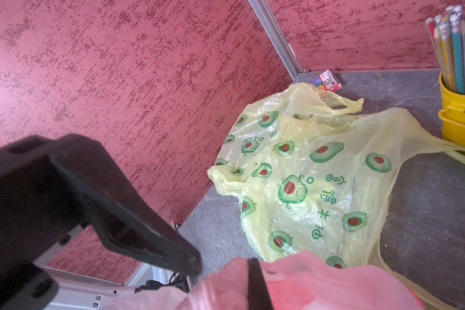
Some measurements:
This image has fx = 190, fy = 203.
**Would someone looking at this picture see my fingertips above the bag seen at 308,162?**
no

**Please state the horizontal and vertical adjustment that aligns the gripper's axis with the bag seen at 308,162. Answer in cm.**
right by 14.1 cm, down by 9.5 cm

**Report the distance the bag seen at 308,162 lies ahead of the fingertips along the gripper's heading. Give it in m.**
0.309 m

